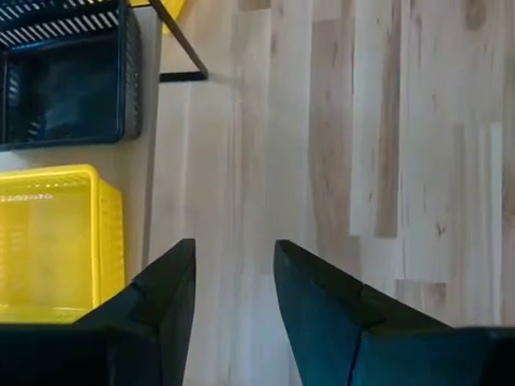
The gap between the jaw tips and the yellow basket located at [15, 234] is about 25.1 cm.
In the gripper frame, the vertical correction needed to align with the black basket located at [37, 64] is 6.0 cm up.
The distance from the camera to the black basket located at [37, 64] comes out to 29.9 cm.
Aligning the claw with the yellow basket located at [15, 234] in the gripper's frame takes 17.4 cm left and 7.4 cm down.
